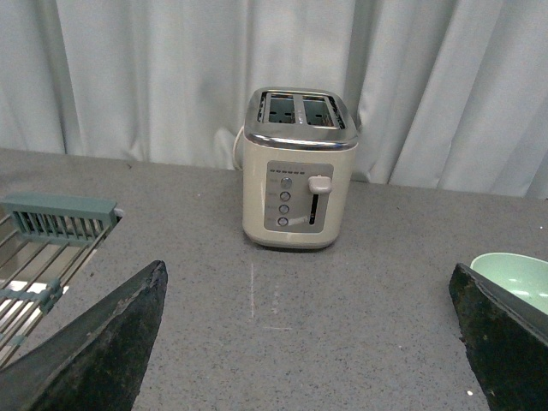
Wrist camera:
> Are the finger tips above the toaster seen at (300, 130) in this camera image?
no
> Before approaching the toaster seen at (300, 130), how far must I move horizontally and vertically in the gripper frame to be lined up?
2.3 cm to the right and 6.1 cm down
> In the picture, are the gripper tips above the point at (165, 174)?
no
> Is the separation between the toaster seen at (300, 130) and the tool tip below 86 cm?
yes
